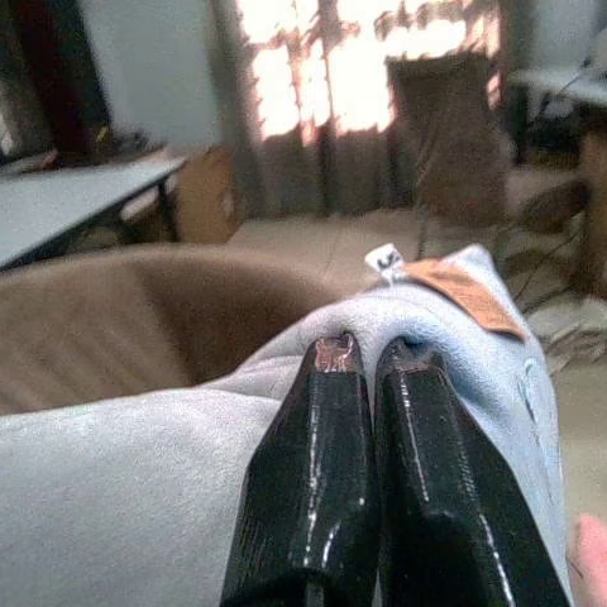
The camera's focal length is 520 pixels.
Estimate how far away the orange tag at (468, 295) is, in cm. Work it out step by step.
True size ≈ 3.9 cm
Edges: (420, 262), (524, 334)
Size in the image = √((524 − 420)² + (334 − 262)²) = 126 px
Depth = focal length × true size ÷ size in the image = 520 × 3.9 ÷ 126 = 16.1 cm
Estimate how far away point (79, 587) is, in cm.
10.2
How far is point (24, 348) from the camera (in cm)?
59.9
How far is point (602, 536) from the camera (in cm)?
63.5
